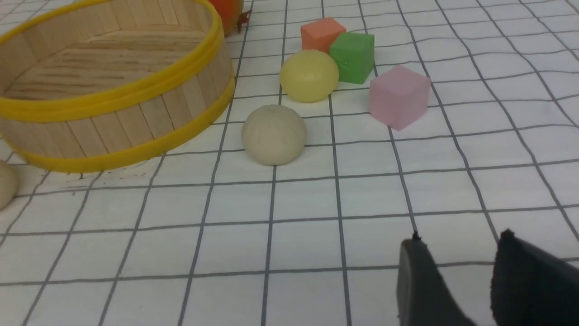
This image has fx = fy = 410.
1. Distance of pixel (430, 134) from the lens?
0.329m.
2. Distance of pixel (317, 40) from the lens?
0.403m.
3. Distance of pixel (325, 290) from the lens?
0.242m.
